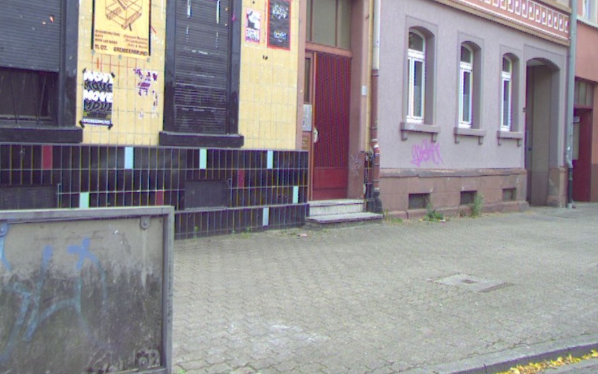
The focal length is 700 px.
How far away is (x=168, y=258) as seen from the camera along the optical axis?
7.24m

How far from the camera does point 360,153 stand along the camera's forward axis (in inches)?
478

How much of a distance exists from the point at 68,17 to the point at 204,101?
233 centimetres

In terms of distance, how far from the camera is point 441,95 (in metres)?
14.3

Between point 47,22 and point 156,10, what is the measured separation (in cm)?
158

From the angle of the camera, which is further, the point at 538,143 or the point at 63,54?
the point at 538,143

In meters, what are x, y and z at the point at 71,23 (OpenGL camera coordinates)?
(-2.47, 1.72, -7.24)

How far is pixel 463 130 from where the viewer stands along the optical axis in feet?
49.1

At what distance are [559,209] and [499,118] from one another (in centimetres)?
330

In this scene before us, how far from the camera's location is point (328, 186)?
11.7 meters

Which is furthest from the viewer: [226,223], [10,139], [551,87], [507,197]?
[551,87]

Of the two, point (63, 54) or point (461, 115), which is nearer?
point (63, 54)

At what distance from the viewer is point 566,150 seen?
2005 cm

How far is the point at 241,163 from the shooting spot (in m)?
9.48

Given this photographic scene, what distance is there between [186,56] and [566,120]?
14.0 meters

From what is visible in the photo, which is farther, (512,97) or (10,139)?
(512,97)

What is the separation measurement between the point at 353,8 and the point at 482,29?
458 centimetres

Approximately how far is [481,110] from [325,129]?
222 inches

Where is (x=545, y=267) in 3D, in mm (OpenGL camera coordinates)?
(2882, -917, -9080)

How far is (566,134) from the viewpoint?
20093 mm

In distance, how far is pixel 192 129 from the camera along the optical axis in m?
8.79

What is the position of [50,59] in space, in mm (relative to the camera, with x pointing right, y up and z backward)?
(-2651, 1320, -7103)

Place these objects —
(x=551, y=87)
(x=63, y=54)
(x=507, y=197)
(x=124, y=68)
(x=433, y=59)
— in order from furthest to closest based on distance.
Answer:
(x=551, y=87) → (x=507, y=197) → (x=433, y=59) → (x=124, y=68) → (x=63, y=54)
